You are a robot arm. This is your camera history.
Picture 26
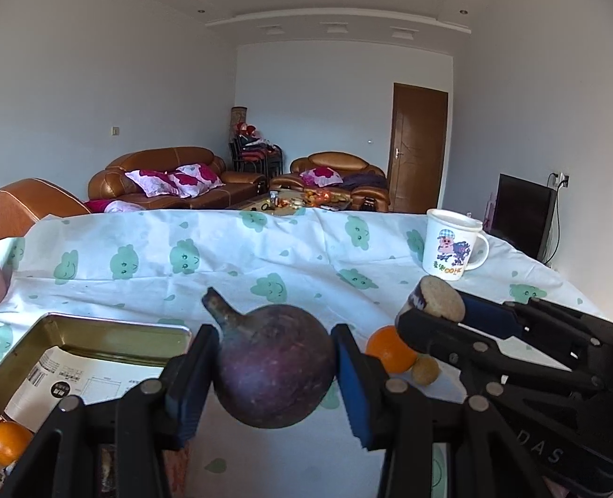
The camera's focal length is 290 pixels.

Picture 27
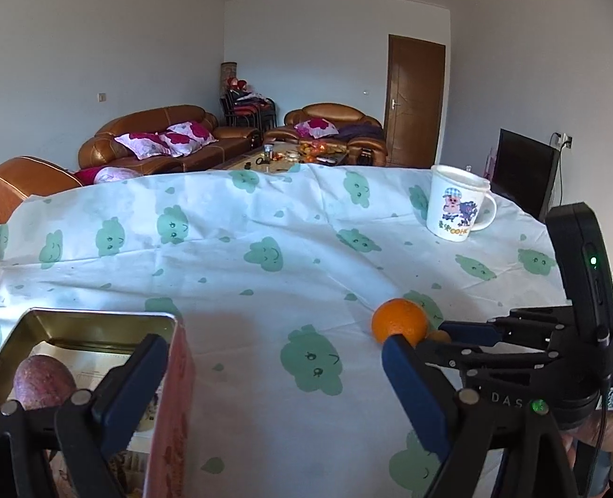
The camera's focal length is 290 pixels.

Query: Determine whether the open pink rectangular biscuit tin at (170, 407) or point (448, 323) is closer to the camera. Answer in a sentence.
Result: That would be the open pink rectangular biscuit tin at (170, 407).
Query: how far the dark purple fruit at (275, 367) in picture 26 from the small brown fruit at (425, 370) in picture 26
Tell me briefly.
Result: Somewhere around 0.184 m.
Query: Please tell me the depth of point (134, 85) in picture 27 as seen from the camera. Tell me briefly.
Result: Depth: 2.357 m.
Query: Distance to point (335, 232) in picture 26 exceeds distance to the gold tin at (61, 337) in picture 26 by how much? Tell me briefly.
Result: 0.292 m farther.
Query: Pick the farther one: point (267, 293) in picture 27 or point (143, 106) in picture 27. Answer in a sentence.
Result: Point (143, 106) in picture 27 is farther.
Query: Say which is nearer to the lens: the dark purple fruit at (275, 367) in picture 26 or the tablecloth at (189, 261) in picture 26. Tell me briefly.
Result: Looks like the dark purple fruit.
